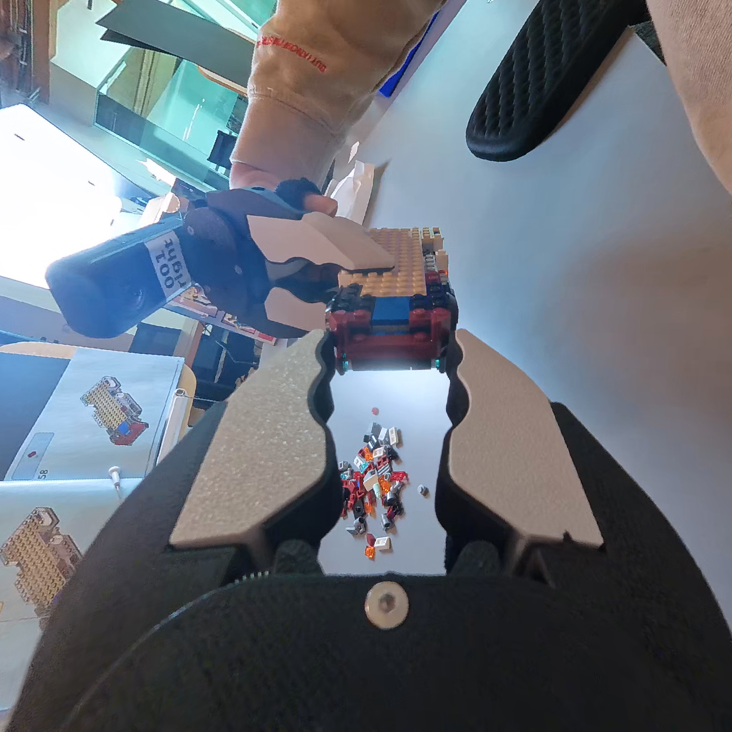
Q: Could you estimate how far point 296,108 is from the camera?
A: 26.7 centimeters
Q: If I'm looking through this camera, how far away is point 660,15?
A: 15.1 centimeters
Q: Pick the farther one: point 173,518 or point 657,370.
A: Point 657,370
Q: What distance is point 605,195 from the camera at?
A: 24.1 centimeters
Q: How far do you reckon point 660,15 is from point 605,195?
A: 10.5 centimeters
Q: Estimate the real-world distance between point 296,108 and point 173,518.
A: 29.7 centimeters
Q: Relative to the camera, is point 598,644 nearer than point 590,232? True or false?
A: True
